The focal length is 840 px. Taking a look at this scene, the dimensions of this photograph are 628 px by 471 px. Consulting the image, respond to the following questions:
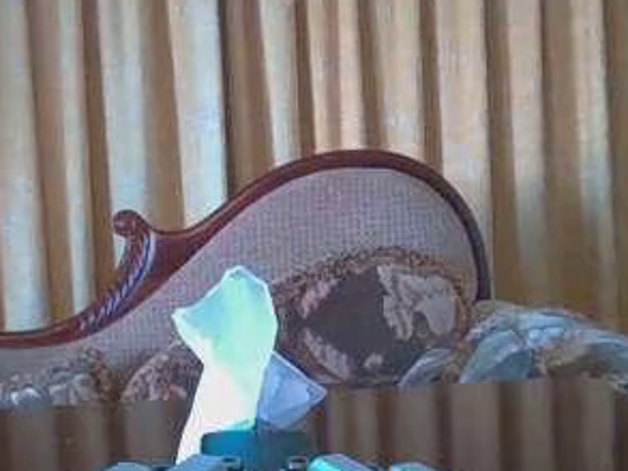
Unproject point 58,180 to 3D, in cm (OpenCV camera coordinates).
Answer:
(-74.1, -16.0, 237.0)

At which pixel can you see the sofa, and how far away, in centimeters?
(307,279), 168.1 centimeters

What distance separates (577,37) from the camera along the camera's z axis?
2.572 meters

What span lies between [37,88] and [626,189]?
1.753m

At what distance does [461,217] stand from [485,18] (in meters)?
0.836

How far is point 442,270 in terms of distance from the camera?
5.690 ft

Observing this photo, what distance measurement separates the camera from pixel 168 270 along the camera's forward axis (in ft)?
6.273

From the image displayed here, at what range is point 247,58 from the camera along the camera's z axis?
8.053 feet

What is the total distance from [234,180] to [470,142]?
70.4 cm

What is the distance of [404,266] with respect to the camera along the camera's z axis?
5.576 ft

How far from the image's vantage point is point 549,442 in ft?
1.995

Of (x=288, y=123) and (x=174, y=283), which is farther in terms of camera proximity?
(x=288, y=123)

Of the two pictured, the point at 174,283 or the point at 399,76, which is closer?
the point at 174,283

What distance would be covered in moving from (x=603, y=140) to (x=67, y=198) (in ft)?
5.150

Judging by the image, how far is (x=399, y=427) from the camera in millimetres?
645

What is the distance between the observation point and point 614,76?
2586mm

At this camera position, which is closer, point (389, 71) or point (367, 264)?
point (367, 264)

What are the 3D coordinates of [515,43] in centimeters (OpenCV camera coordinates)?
(58.0, -56.1, 254.7)

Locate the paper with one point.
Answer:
(232, 358)
